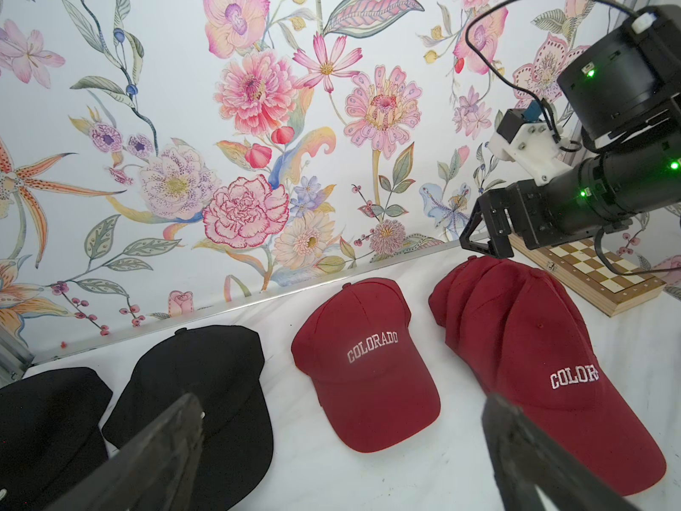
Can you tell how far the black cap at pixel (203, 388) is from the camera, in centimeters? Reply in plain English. In this image, the depth of the black cap at pixel (203, 388) is roughly 35.8cm.
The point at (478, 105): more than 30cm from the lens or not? yes
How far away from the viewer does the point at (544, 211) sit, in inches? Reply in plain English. The distance between the lens and the point at (544, 211) is 10.9in.
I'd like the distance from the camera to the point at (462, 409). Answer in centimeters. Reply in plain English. Looking through the camera, the point at (462, 409) is about 39.1cm away.
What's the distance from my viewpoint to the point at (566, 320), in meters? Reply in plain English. Relative to the camera, the point at (566, 320) sits at a depth of 0.350m.
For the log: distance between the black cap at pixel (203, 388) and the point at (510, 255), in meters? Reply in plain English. The direct distance between the black cap at pixel (203, 388) and the point at (510, 255) works out to 0.382m.
